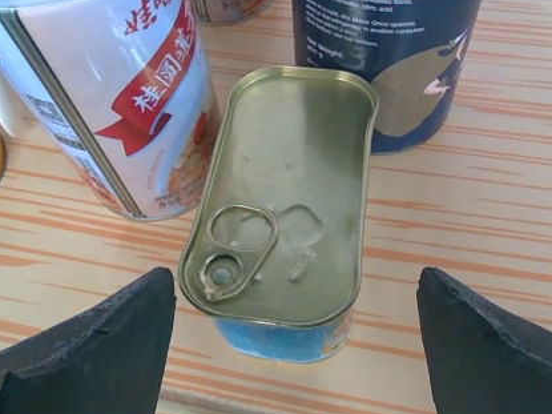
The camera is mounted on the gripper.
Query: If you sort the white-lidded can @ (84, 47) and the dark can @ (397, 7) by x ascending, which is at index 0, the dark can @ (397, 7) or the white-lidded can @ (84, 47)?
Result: the white-lidded can
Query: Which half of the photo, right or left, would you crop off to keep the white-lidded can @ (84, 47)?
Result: right
